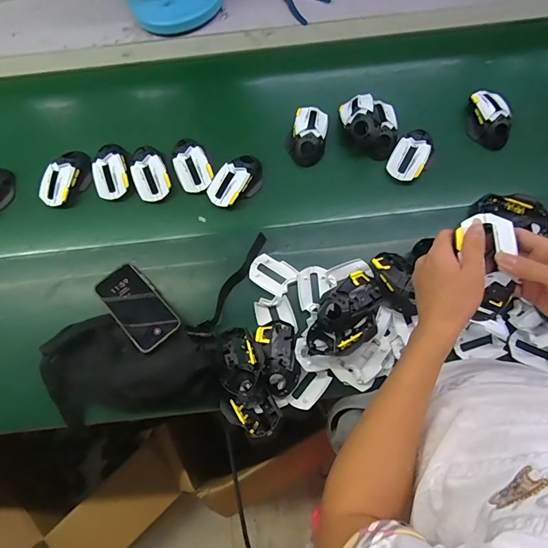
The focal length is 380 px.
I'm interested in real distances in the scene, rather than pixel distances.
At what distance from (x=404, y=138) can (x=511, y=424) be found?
1.744ft

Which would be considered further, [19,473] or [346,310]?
[19,473]

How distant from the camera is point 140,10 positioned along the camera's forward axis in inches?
31.51

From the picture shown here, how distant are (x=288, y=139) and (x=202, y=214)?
0.696 feet

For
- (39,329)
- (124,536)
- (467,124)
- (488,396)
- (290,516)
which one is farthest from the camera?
(290,516)

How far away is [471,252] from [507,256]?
35 mm

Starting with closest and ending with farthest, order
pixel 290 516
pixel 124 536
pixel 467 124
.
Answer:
pixel 467 124
pixel 124 536
pixel 290 516

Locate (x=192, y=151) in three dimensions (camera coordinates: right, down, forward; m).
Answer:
(-0.149, -0.224, 0.703)

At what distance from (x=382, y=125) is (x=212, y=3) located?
0.44m

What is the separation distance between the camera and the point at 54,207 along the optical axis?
71.0cm

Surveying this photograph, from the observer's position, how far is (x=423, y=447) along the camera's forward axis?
39.1cm

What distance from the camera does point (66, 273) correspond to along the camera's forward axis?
67.0 cm

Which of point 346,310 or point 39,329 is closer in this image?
point 346,310

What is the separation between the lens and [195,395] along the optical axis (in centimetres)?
59.4

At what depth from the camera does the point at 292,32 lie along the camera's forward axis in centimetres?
81.5

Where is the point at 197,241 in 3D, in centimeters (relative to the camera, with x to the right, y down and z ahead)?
(-13.6, -5.8, 68.9)

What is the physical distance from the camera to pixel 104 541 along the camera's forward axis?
3.522 feet

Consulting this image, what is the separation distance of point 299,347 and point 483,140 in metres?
0.53

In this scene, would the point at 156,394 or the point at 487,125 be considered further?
the point at 487,125

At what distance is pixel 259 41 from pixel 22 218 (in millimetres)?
588

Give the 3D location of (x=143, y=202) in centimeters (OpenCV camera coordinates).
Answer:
(-23.9, -13.2, 70.6)

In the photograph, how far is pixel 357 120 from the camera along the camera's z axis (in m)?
0.69

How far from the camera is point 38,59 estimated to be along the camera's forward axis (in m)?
0.80
